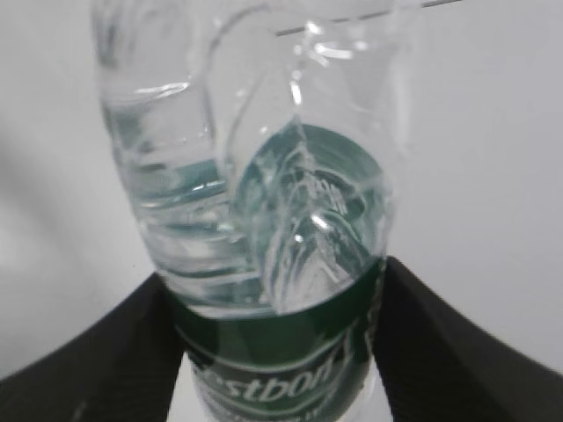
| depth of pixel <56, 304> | 19.0 cm. |
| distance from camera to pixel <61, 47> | 22.1 cm. |
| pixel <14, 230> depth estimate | 17.4 cm. |
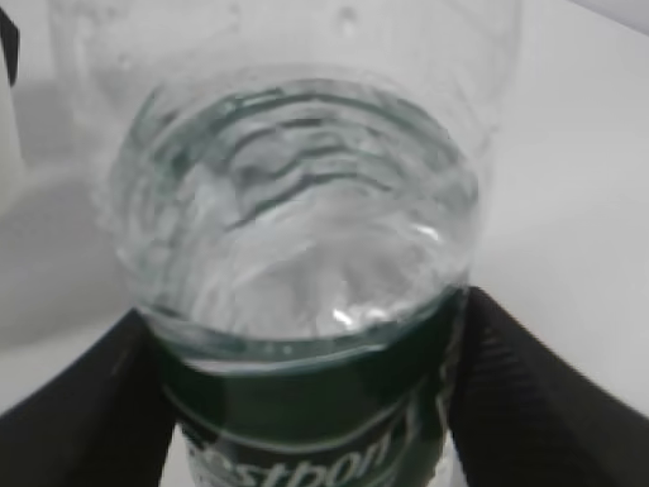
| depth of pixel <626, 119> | 30.8 cm. |
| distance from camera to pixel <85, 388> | 8.5 cm. |
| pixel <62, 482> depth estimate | 6.5 cm. |
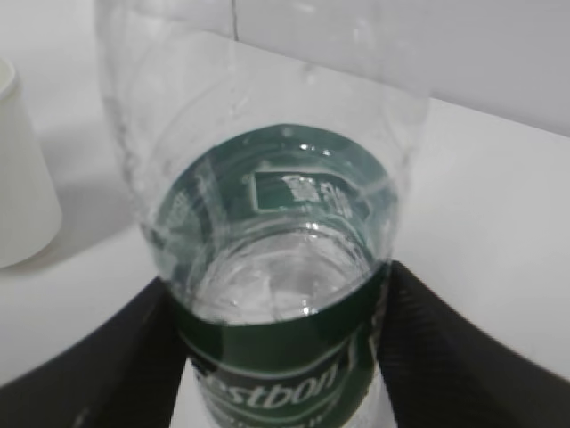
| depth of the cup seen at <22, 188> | 22.8 cm. |
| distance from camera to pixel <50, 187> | 24.1 cm. |
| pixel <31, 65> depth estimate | 46.9 cm. |
